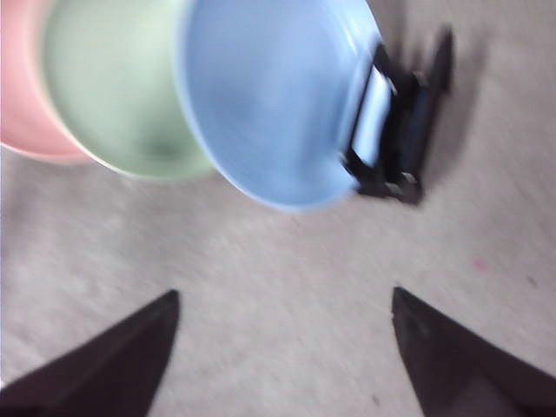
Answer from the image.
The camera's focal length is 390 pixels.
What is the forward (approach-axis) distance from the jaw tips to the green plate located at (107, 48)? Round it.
0.26 m
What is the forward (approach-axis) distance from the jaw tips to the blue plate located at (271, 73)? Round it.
0.21 m
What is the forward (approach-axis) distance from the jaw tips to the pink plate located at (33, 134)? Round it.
0.29 m
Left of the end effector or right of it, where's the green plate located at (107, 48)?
left
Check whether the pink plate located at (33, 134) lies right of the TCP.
no
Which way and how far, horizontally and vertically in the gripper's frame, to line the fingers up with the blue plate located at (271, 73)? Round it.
left 0.01 m / up 0.06 m
